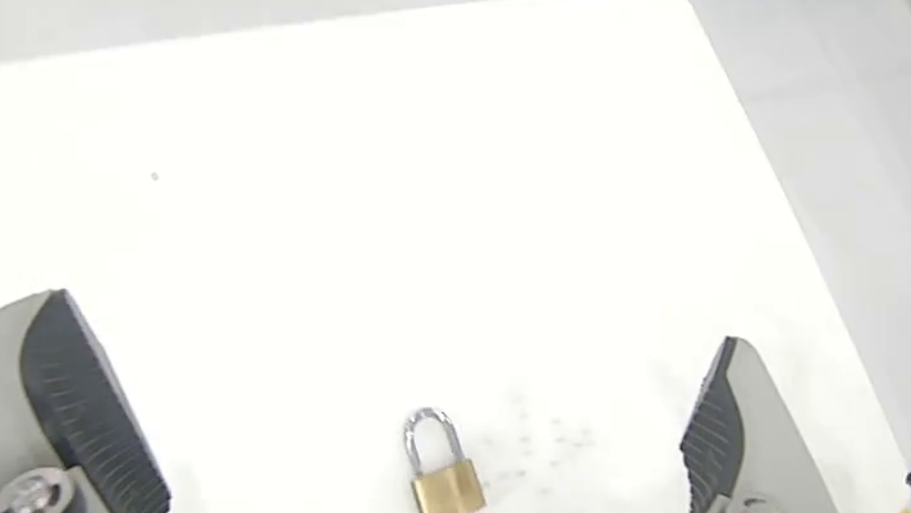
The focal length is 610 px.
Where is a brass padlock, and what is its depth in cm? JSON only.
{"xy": [449, 495], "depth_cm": 40.2}
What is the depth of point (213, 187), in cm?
40.1
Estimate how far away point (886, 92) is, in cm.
203.1
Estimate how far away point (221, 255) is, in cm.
39.3
